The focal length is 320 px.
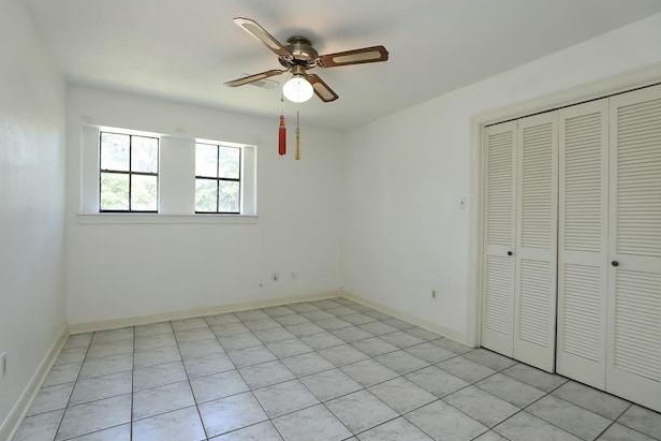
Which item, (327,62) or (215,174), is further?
(215,174)

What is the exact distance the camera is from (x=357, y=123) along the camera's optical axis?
4.73 meters

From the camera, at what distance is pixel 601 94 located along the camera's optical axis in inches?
95.0

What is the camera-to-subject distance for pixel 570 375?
260 cm

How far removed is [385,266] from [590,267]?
2286mm

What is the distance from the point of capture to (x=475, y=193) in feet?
10.6

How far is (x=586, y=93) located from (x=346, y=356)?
291 cm

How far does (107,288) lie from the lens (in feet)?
11.7

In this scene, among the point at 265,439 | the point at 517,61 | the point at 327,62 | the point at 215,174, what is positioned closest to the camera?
the point at 265,439

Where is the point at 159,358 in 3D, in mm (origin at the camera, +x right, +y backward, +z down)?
(-1532, -2870, 1237)

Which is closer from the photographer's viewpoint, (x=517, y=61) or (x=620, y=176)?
(x=620, y=176)

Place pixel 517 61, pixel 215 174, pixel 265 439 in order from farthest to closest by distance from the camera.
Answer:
1. pixel 215 174
2. pixel 517 61
3. pixel 265 439

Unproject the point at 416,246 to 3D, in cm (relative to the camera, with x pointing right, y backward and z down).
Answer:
(104, -390, 31)

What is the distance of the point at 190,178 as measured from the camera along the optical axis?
4.07m

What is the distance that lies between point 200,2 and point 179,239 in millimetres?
2758

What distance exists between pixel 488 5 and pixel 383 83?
127cm

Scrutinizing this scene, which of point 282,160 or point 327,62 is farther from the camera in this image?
point 282,160

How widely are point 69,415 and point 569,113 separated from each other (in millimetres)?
4205

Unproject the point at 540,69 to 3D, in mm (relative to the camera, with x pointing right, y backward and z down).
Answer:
(1769, -2714, -1277)

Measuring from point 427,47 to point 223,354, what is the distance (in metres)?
3.19

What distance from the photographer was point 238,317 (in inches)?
161

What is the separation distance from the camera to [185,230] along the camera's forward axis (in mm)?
4010

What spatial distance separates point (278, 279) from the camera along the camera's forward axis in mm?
4689
